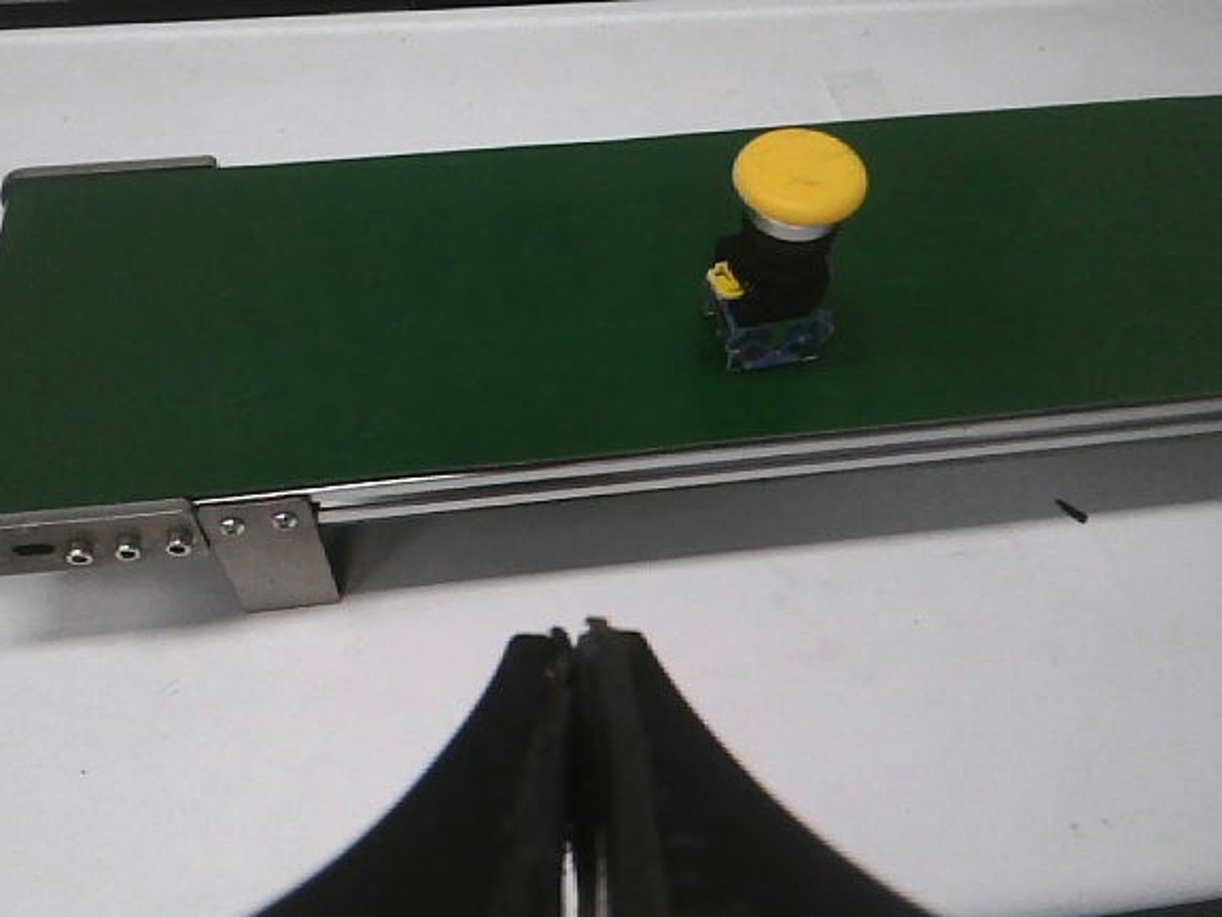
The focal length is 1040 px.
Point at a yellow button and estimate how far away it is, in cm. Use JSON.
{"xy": [796, 175], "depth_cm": 30.5}
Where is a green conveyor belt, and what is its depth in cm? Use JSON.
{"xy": [310, 323], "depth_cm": 35.4}
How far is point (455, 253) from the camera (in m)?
0.374
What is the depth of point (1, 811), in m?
0.329
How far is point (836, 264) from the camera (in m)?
0.375
